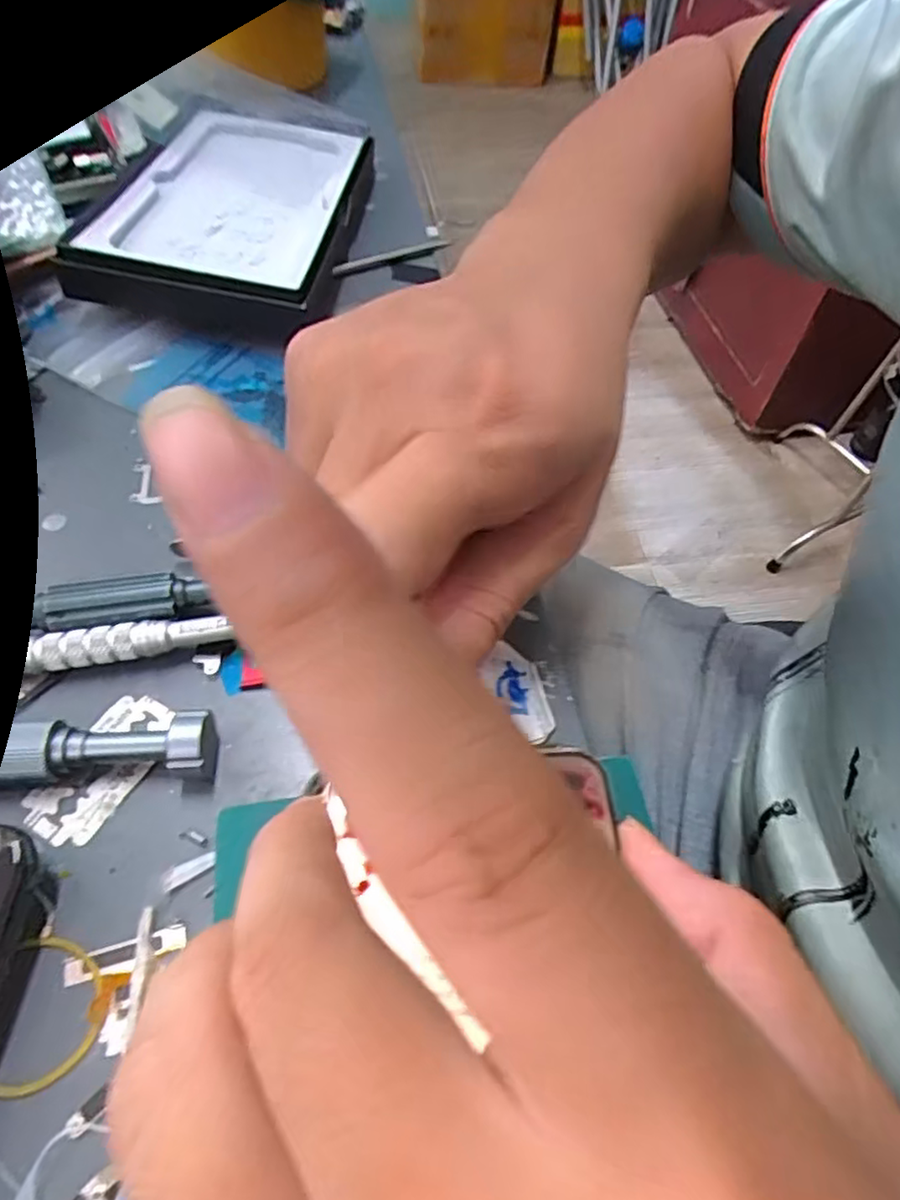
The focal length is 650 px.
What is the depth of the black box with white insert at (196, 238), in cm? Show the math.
Edge pixels: (59, 241), (335, 293)
Real size ≈ 13.8 cm
Apparent size = √((335 - 59)² + (293 - 241)²) = 281 px
Depth = focal length × real size / apparent size = 650 × 13.8 / 281 = 31.9 cm
